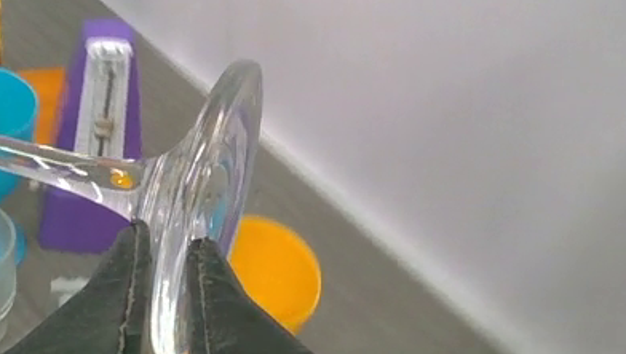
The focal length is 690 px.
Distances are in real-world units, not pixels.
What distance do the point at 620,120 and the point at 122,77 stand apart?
371 millimetres

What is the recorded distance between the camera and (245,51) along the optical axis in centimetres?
76.4

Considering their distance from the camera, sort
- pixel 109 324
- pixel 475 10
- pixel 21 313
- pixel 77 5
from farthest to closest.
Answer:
pixel 77 5 > pixel 475 10 > pixel 21 313 > pixel 109 324

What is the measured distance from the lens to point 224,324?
0.304 feet

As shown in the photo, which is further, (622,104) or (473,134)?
(473,134)

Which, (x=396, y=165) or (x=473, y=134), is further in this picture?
(x=396, y=165)

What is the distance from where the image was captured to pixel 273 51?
0.738 meters

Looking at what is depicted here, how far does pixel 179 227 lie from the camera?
0.140 metres

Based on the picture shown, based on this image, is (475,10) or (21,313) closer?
(21,313)

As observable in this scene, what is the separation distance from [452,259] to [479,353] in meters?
0.091

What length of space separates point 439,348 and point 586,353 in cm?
12.3

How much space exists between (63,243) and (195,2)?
1.118ft

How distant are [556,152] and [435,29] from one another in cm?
14.1

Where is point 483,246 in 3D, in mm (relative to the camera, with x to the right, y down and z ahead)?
(151, 64, 673)

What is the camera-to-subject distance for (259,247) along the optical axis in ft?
1.533

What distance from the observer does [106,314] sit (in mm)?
93

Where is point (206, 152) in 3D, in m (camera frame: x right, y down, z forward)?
(-0.024, -0.006, 0.152)

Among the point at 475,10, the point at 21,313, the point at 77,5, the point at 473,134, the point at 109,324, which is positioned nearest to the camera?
the point at 109,324

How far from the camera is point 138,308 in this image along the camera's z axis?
9.8cm

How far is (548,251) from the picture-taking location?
2.082 ft

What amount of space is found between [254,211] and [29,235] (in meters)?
0.222

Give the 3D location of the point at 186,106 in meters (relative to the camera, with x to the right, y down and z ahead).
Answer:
(-0.146, -0.081, 0.774)

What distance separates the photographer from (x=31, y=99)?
18.74 inches
